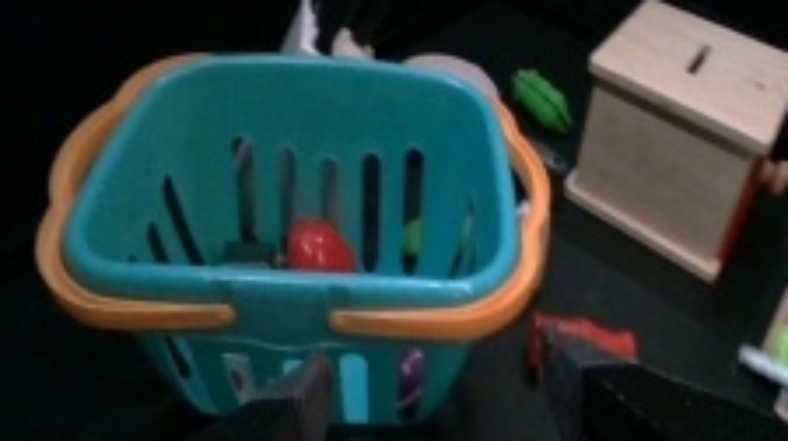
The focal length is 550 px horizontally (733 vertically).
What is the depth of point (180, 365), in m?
0.317
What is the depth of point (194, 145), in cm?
38.7
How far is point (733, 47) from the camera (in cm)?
47.9
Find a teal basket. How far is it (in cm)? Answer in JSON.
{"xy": [197, 169], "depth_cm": 39.1}
